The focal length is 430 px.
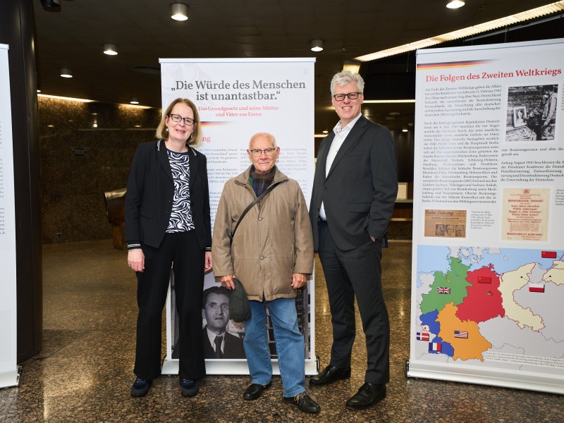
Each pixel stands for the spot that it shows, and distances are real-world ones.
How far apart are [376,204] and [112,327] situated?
283 cm

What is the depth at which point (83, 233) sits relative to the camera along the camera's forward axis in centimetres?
1072

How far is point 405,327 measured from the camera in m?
3.90

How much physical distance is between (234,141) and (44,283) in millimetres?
4424

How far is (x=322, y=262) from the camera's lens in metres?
2.66

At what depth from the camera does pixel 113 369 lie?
3.03 meters

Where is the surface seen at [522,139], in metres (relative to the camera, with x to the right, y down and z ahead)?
(1.43, -0.43, 2.56)

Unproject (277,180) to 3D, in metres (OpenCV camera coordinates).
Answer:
(-0.03, -0.18, 2.41)

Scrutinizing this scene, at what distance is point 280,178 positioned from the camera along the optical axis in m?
2.42

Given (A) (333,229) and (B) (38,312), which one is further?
(B) (38,312)

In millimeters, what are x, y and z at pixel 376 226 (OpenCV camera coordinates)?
(517, 83, 2344)

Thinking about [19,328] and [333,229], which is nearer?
[333,229]

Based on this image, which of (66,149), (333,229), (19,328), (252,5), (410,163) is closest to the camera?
(333,229)

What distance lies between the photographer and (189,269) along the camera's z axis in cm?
260

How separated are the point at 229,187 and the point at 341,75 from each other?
2.97 ft

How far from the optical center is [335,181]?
8.10 ft

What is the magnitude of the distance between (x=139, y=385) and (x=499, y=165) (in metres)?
2.58

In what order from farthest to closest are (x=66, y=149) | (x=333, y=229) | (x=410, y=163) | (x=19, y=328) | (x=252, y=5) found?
1. (x=410, y=163)
2. (x=66, y=149)
3. (x=252, y=5)
4. (x=19, y=328)
5. (x=333, y=229)

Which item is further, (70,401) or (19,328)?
(19,328)

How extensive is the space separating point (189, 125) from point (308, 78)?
0.82 metres

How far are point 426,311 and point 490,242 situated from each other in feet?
1.92

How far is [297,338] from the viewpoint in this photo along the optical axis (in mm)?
2433

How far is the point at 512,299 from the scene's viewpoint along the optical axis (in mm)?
2624
